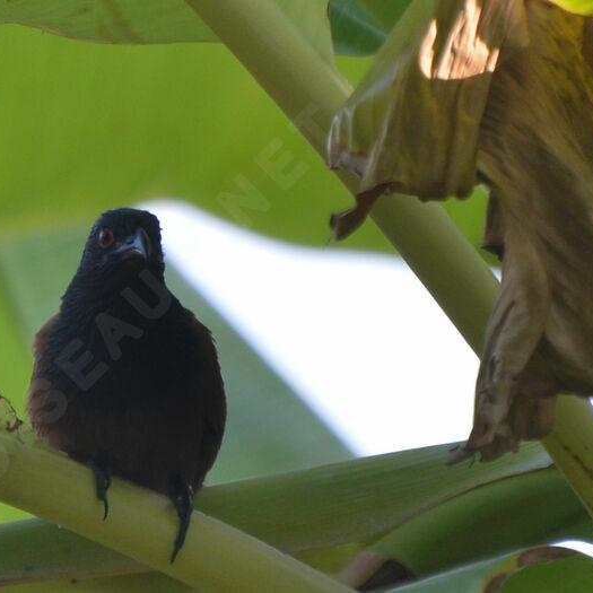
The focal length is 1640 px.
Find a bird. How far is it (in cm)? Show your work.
Location: (129, 371)
Endpoints: (102, 215), (173, 560)
Size in pixels = √((173 − 102)² + (560 − 215)²) = 352 px
Real size ≈ 21.0 cm
Depth = focal length × real size / size in pixels = 1640 × 21.0 / 352 = 97.8 cm
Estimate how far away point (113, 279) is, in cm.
104.5
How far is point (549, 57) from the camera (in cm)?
62.1
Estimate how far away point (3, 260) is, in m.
1.182
